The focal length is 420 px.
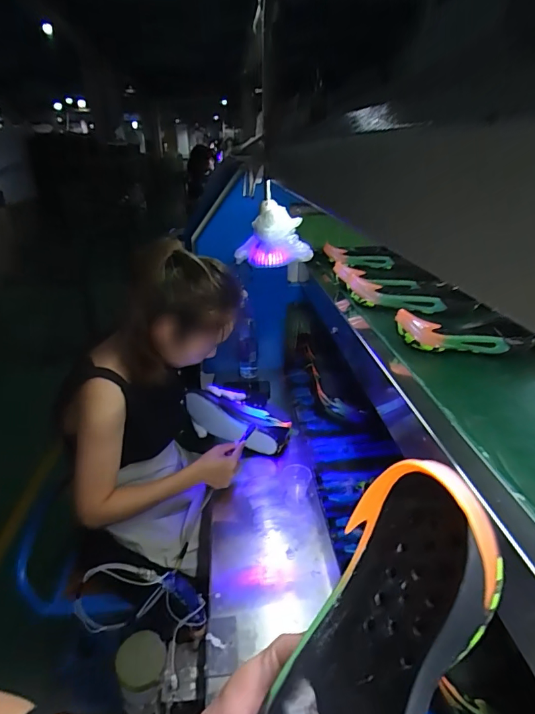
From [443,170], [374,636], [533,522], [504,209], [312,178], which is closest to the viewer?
[374,636]

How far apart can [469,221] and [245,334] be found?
80.2 cm

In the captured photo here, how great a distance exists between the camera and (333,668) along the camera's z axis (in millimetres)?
246

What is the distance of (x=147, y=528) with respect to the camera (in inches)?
39.98

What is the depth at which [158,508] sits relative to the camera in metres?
1.032

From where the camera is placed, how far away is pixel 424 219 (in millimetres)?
1305

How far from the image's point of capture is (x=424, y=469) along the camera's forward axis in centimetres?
23.8

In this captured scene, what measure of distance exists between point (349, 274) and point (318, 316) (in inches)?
19.14

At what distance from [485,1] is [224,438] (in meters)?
1.106

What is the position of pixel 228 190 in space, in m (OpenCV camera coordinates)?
(-0.115, -0.495, 1.259)

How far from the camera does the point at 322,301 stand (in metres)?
1.451

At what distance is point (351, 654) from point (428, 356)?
22.78 inches

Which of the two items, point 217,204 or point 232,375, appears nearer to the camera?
point 217,204

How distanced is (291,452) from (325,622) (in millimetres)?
888

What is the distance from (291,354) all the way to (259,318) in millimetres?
195

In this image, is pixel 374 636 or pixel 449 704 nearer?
pixel 374 636

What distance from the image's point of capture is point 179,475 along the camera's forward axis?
3.005 ft

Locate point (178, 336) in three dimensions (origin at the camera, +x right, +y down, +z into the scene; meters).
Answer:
(-0.183, -0.042, 0.872)

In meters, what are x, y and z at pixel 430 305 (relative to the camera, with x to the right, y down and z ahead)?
(0.354, -0.112, 0.923)

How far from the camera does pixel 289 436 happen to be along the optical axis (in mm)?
1160

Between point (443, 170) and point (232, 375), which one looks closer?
point (443, 170)

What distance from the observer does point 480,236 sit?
1.394 meters

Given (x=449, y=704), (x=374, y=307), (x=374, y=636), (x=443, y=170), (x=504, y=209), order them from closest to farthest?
(x=374, y=636) < (x=449, y=704) < (x=374, y=307) < (x=443, y=170) < (x=504, y=209)
